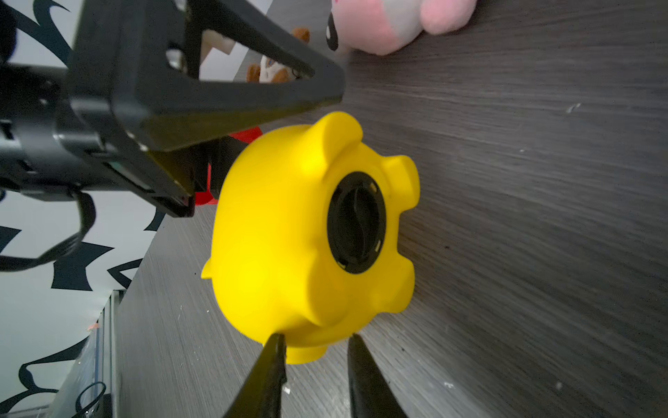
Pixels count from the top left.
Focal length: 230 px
what depth is the spot at (x=366, y=166) at
Use cm.
roughly 11.0 centimetres
what depth is the spot at (x=271, y=23) at
Use cm.
roughly 9.0 centimetres
what depth is the spot at (x=509, y=93) at
Use cm.
roughly 14.3 centimetres
